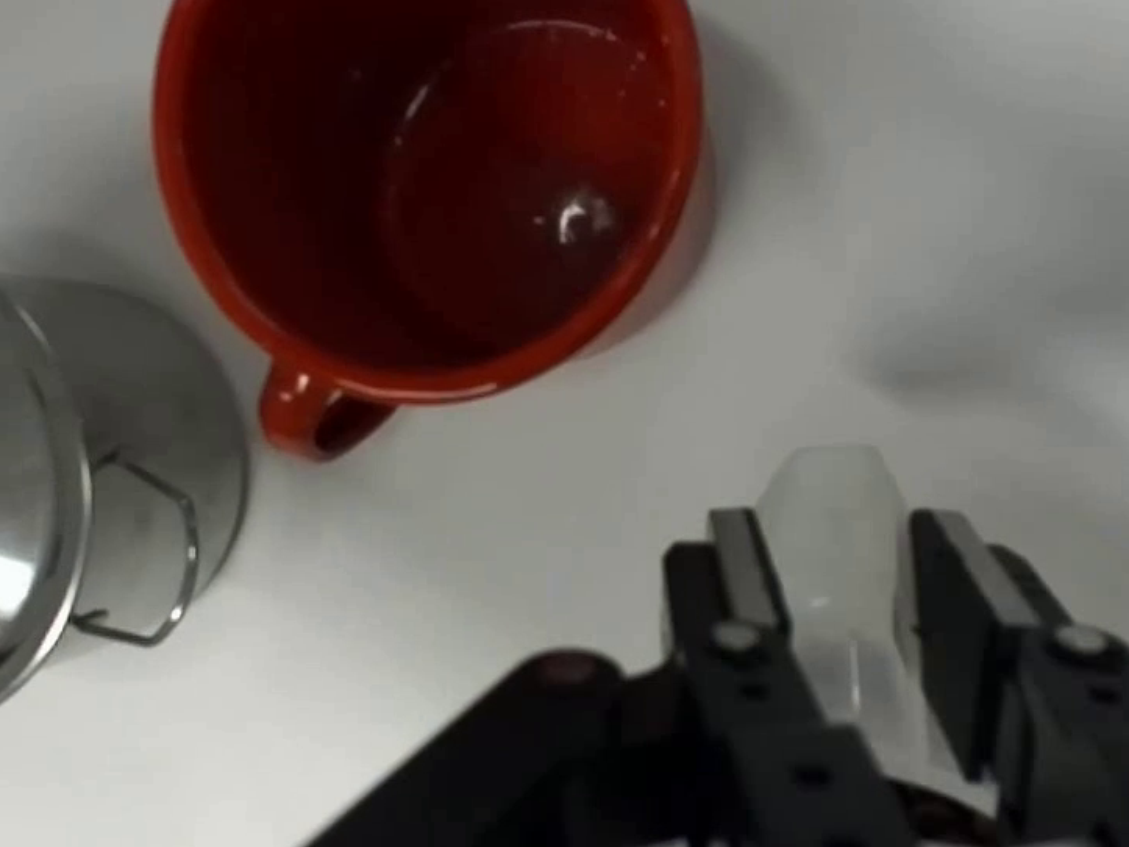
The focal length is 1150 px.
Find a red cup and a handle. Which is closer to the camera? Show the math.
Red cup: at (430, 89), depth ≈ 26.4 cm
Handle: at (319, 422), depth ≈ 21.5 cm
Comparison: 21.5 < 26.4
Closer: handle
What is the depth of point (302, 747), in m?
0.291
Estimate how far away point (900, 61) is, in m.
0.246
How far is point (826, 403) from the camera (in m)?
0.257
